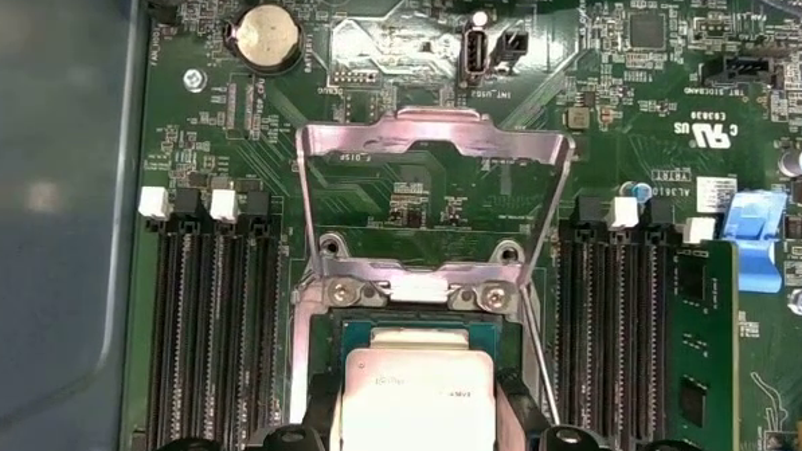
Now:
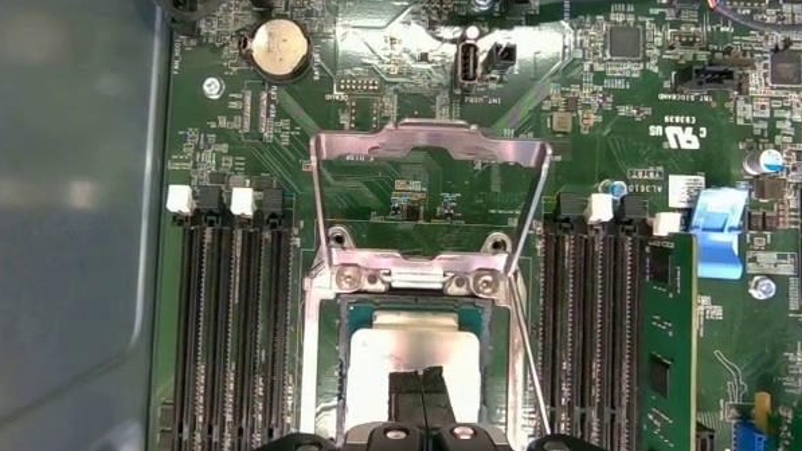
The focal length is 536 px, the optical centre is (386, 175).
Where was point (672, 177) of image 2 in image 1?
[700, 179]
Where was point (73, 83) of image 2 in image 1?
[25, 68]
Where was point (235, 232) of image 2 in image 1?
[217, 240]
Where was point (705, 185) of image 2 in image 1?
[738, 188]
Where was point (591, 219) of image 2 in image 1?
[614, 225]
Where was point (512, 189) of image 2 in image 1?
[524, 192]
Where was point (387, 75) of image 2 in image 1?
[386, 67]
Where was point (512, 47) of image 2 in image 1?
[524, 35]
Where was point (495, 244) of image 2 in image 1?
[505, 254]
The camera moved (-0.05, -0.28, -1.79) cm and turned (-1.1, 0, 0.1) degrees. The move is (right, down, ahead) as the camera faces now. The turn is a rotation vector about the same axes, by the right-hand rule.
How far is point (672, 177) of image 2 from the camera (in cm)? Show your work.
Same point in image 1: (700, 179)
Lens distortion: small
Corrected for the turn = (700, 179) rotated by (1.1, 0, -0.1) degrees = (700, 168)
Parallax in x = 700 - 672 = 28 px
Pixels from centre = 700 - 386 = 314 px
Depth = (focal length * move right - pixels from centre * move ahead) / parallax = (536 * (-0.05) - 314 * (-1.79)) / 28 = (-26.8 - (-562.06)) / 28 = 535.26 / 28 = 19.1 cm
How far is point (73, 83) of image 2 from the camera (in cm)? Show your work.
Same point in image 1: (25, 68)
Lens distortion: small
Corrected for the turn = (25, 68) rotated by (1.1, 0, -0.1) degrees = (23, 58)
Parallax in x = 23 - 73 = -50 px
Pixels from centre = 23 - 386 = -363 px
Depth = (focal length * move right - pixels from centre * move ahead) / parallax = (536 * (-0.05) - (-363) * (-1.79)) / (-50) = (-26.8 - 649.77) / (-50) = -676.57 / (-50) = 13.5 cm
